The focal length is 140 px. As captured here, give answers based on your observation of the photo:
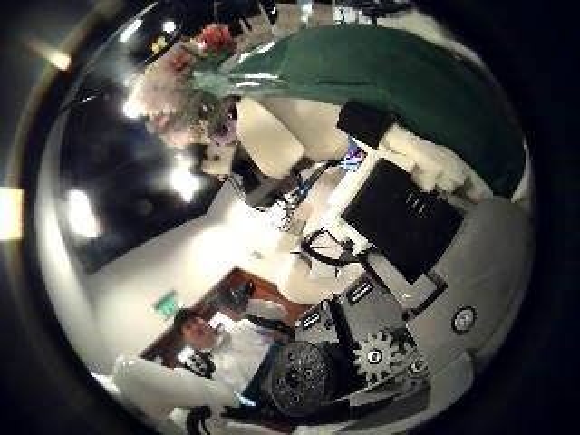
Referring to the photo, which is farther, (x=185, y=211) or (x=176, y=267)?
(x=185, y=211)

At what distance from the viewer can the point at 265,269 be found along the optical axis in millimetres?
1727

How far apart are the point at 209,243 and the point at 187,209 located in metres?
1.242

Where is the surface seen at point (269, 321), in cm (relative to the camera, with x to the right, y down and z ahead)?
(-8.4, 53.9, 57.4)

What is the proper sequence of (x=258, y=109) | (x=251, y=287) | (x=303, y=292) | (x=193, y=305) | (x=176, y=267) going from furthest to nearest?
(x=176, y=267) > (x=193, y=305) > (x=251, y=287) > (x=303, y=292) > (x=258, y=109)

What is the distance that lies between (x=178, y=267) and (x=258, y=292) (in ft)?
3.799

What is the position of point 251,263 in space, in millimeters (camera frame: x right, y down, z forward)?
(-476, 673, 1776)

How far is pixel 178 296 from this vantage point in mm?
1134

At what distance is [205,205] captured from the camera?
3071 millimetres

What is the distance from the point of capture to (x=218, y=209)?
9.241 ft

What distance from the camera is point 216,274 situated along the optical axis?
5.067ft

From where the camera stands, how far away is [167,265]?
146.1cm

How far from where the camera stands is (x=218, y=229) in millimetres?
2366

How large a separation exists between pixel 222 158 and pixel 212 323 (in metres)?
1.687

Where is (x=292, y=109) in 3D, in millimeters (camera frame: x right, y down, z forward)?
(5, -77, 85)

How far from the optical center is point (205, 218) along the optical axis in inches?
103.79

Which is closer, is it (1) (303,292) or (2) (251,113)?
(2) (251,113)

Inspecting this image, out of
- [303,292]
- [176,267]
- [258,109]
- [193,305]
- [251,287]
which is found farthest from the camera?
[176,267]

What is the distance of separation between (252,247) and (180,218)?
1.829 meters

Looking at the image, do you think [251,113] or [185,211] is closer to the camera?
[251,113]

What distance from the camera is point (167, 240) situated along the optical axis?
189.6 centimetres

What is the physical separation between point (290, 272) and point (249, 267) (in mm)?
1518
